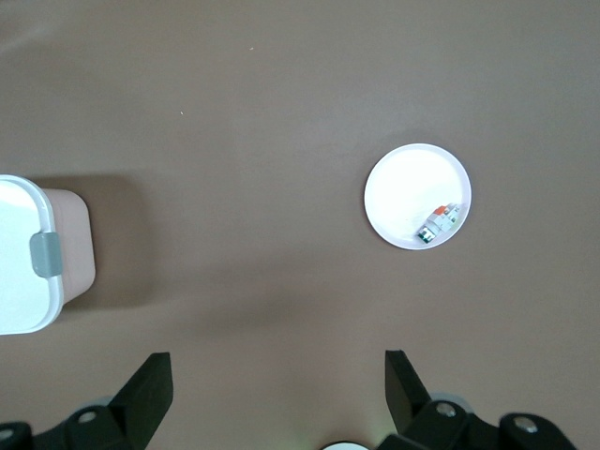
depth from camera for the surface at (215,123)
[centimetres] Answer in a sentence. The depth is 64.6 cm.
How far is the spot seen at (404,183) from me, looking through this camera? [centimetres] Tell me briefly. About 64.3 cm.
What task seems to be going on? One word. Picking
Depth to the white box seen at (23,254), please. [centimetres] Tell me briefly. About 52.2 cm.
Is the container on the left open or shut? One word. Shut
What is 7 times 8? Fifty-six
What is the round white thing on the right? It looks like a shallow white plate or a round lid.
What's the camera depth reading for the surface at (363,28)? [centimetres] Answer in a sentence. The surface at (363,28) sits about 61.8 cm away.
